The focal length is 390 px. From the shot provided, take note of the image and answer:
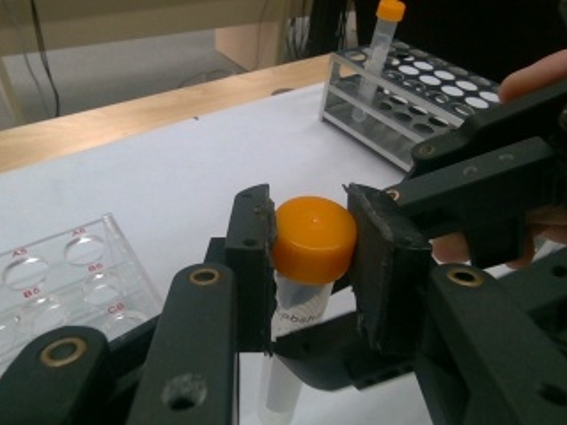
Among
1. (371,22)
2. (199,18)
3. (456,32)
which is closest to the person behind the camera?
(456,32)

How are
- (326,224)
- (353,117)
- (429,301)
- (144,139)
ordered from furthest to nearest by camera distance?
(353,117), (144,139), (326,224), (429,301)

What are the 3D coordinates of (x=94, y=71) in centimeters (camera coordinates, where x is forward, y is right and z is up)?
(193.3, -97.1, 72.5)

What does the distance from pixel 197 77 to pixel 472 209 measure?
211.1 centimetres

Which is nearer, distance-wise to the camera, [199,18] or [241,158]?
[241,158]

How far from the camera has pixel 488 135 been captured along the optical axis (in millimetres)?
122

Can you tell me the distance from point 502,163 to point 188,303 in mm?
96

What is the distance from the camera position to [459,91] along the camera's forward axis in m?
0.338

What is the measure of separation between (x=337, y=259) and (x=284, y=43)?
6.130 feet

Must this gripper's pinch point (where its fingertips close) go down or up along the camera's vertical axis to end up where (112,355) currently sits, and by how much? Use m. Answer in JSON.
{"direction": "down", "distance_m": 0.022}

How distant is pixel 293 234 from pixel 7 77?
159.5 cm

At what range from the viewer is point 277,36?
173.4 centimetres

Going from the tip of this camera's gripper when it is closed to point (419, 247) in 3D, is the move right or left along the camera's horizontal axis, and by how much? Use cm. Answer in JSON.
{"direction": "right", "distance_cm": 2.1}

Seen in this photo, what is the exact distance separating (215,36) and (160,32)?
2.922ft

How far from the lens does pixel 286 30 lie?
1.741 m

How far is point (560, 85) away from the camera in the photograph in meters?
0.122

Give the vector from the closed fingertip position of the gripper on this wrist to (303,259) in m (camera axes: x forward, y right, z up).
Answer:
(-0.018, -0.001, -0.009)

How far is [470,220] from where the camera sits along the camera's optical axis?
119mm

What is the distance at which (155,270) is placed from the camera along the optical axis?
250mm

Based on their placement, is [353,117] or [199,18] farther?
[199,18]

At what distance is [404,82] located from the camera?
341 mm

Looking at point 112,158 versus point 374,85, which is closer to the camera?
point 112,158

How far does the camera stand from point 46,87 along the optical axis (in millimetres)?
1485

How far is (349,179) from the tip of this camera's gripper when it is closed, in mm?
243

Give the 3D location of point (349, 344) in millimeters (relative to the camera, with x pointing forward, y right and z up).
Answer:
(97, 17, -33)

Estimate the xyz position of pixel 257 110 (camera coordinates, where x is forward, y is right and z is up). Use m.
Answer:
(0.418, -0.028, 0.111)

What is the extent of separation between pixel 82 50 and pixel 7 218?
7.427 feet
